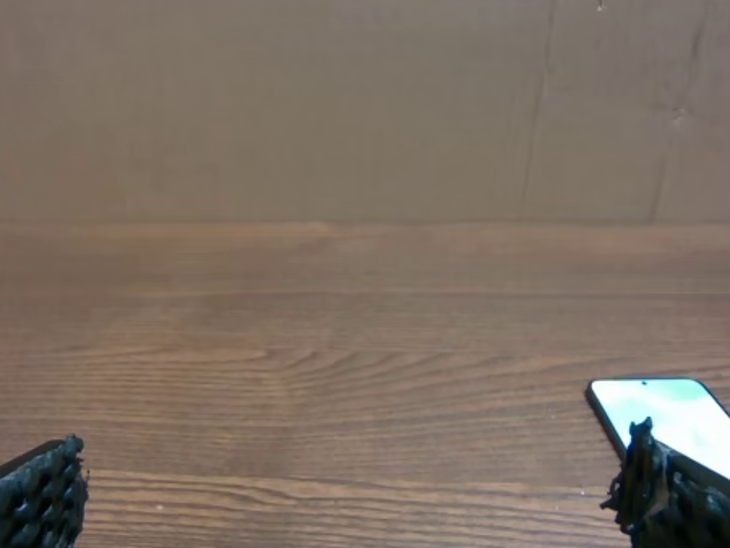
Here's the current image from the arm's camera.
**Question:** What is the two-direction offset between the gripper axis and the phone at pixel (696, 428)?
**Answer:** 21.8 centimeters right, then 14.4 centimeters down

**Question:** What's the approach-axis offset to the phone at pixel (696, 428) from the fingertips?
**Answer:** 17.4 centimeters

